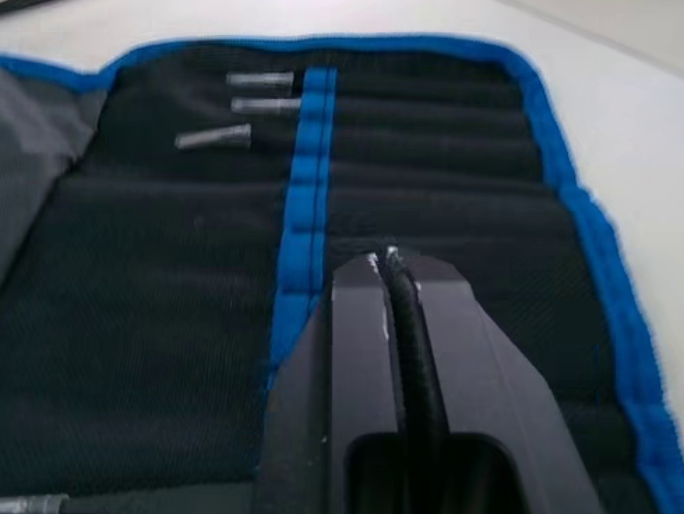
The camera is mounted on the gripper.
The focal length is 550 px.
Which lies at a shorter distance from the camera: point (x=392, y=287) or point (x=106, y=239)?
point (x=392, y=287)
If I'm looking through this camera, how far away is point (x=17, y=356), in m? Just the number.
0.129
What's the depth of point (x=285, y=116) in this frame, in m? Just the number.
0.193
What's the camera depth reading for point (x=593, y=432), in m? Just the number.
0.122
